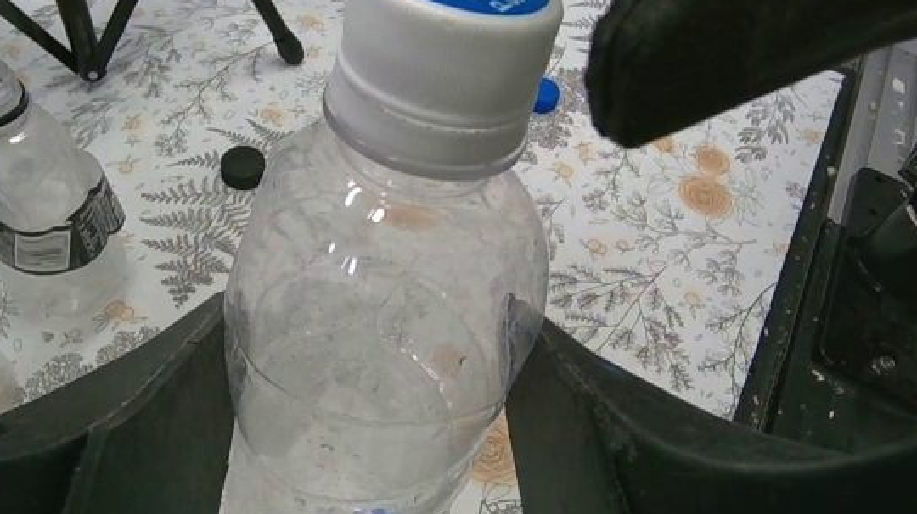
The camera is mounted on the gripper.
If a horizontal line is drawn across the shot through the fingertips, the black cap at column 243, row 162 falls above it.
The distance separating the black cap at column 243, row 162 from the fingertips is 311 millimetres.
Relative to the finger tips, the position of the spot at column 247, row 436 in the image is lower.
